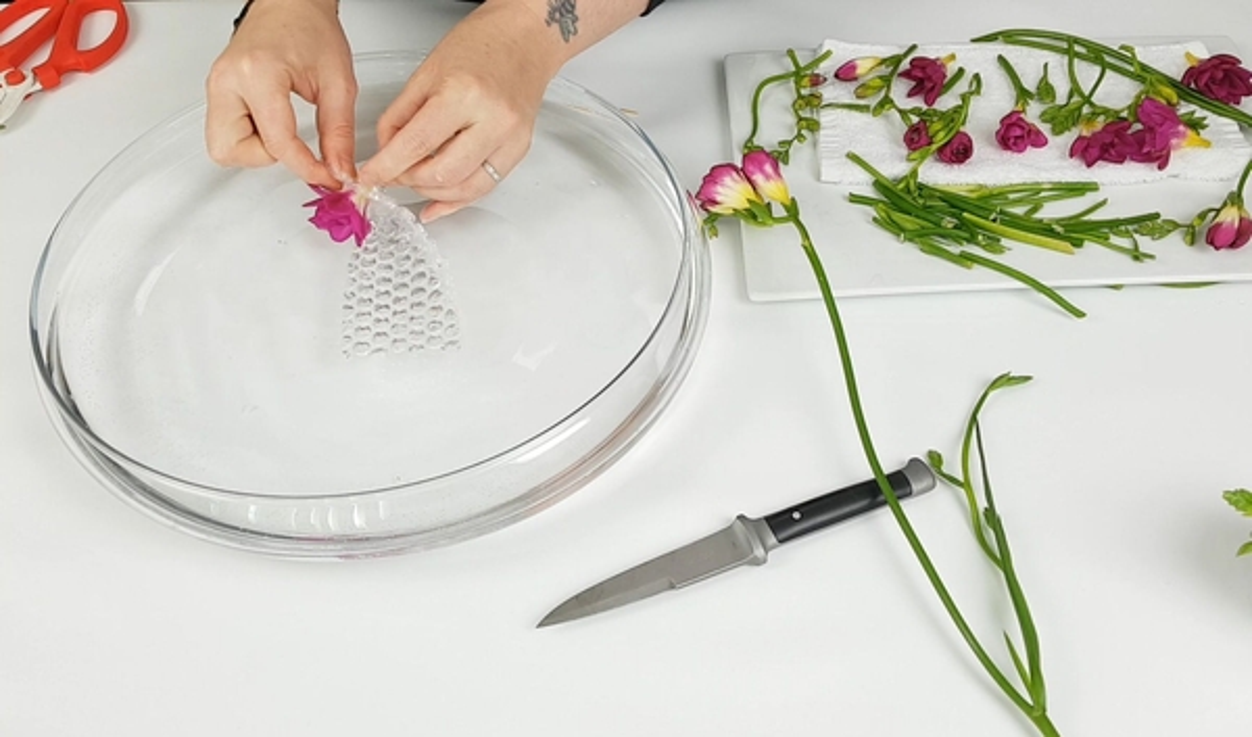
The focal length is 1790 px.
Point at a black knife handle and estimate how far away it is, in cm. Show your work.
Position in the image: (848, 502)
Edge pixels: (771, 531), (933, 472)
Span in the image = √((933 - 771)² + (531 - 472)²) = 172 px
Real span ≈ 9.1 cm
Distance from the camera = focal length × real span / span in the image = 1790 × 9.1 / 172 = 94.7 cm
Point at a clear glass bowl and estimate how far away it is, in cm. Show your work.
Position in the image: (276, 362)
Edge pixels: (38, 374), (708, 293)
Span in the image = √((708 - 38)² + (374 - 293)²) = 675 px
Real span ≈ 39.4 cm
Distance from the camera = focal length × real span / span in the image = 1790 × 39.4 / 675 = 104.5 cm
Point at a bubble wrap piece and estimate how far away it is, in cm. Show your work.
Position in the image: (397, 289)
Edge pixels: (382, 195), (403, 351)
Span in the image = √((403 - 382)² + (351 - 195)²) = 157 px
Real span ≈ 9.5 cm
Distance from the camera = focal length × real span / span in the image = 1790 × 9.5 / 157 = 108.3 cm
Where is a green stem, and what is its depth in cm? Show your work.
Position in the image: (887, 485)
Edge pixels: (787, 205), (1042, 727)
Span in the image = √((1042 - 787)² + (727 - 205)²) = 581 px
Real span ≈ 29.6 cm
Distance from the camera = focal length × real span / span in the image = 1790 × 29.6 / 581 = 91.2 cm
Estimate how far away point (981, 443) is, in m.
0.972
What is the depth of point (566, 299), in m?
1.061
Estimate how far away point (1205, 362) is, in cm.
100.9
